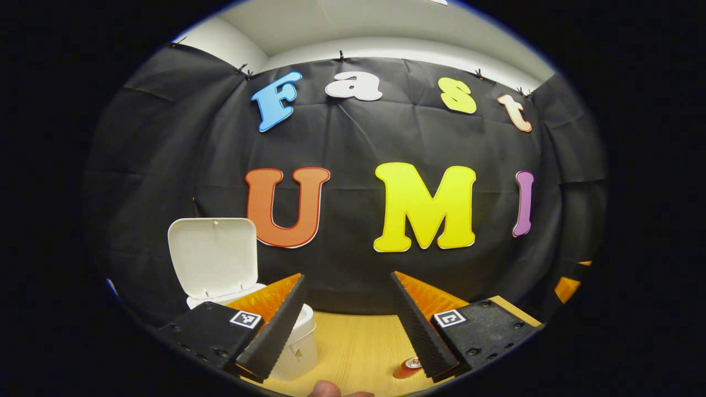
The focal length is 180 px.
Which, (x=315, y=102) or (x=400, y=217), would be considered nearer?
(x=400, y=217)

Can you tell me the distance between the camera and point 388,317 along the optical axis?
20.88 inches

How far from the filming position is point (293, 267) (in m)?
0.530

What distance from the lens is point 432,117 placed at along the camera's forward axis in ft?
1.730

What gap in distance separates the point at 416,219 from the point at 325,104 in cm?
57.8

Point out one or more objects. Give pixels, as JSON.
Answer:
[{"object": "pop can", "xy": [407, 368]}, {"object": "garbage bin", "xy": [293, 341]}, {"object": "table", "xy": [364, 341]}]

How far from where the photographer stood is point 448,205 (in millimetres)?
485

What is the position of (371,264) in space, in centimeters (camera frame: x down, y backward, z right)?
(21.2, -50.8, 6.2)

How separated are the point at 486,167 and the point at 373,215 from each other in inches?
17.64

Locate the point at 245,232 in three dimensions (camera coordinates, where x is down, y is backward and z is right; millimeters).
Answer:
(67, -315, -219)

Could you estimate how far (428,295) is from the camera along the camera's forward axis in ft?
0.311

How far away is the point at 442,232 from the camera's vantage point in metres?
0.481

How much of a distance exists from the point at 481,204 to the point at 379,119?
1.572 feet

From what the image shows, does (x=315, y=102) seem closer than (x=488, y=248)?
No

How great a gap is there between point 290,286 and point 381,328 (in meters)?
0.571

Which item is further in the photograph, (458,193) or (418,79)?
(418,79)

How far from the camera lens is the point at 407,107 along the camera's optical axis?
0.542 metres

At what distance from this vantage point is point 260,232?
21.40 inches
